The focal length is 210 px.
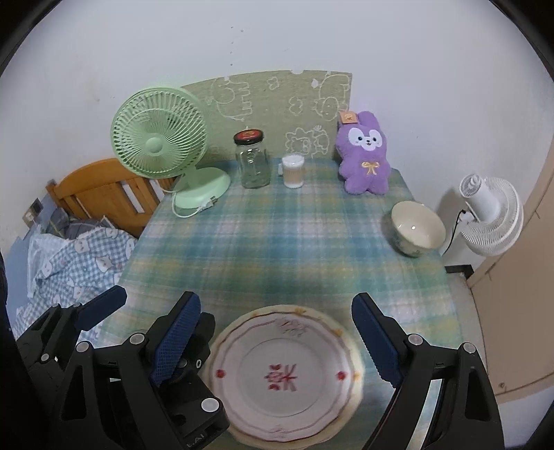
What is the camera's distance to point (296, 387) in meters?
0.23

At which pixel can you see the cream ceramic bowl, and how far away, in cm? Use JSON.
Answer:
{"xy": [417, 228], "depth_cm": 37.2}

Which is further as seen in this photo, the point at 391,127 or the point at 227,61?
the point at 391,127

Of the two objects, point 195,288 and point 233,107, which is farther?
point 233,107

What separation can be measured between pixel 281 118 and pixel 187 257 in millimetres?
428

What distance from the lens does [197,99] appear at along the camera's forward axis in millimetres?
321

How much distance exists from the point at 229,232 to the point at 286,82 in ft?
1.32

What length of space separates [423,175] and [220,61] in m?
0.72

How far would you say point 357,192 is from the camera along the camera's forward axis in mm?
492

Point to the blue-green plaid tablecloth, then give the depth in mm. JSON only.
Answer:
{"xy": [277, 242], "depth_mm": 424}

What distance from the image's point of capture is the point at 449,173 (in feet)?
1.82

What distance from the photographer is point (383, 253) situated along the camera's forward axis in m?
0.38

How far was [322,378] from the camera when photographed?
0.23 meters

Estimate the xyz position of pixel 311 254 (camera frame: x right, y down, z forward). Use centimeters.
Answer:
(6.7, 3.3, 39.7)

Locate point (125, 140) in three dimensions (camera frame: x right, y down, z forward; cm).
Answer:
(-30.1, -19.4, 31.8)

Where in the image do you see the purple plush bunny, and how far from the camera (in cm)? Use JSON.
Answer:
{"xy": [365, 158], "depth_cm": 45.0}

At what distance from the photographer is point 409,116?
44.8cm

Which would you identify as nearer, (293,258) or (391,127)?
(293,258)

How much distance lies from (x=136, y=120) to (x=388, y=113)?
609 mm

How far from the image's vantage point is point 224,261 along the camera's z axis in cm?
40.3
